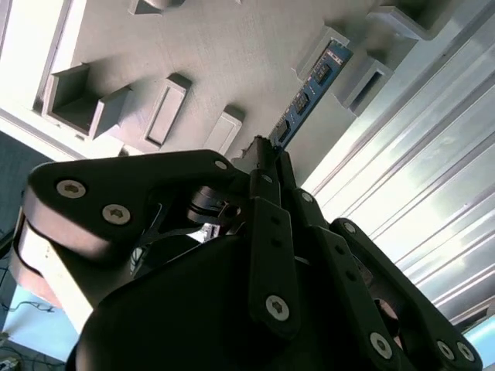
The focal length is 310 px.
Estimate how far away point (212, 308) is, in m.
0.068
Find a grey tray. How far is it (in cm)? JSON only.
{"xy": [233, 54], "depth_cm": 21.8}
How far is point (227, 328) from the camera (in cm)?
6.5
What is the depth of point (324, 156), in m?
0.251
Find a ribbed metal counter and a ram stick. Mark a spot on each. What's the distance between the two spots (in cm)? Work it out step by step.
Ribbed metal counter: pixel (418, 170), depth ~ 25.5 cm
Ram stick: pixel (314, 82), depth ~ 15.0 cm
Difference across the image ~ 11.8 cm
Depth difference = 25.5 - 15.0 = 10.5 cm
Straight-line distance = sqrt(difference across the image**2 + depth difference**2) = sqrt(11.8**2 + 10.5**2) = 15.8 cm
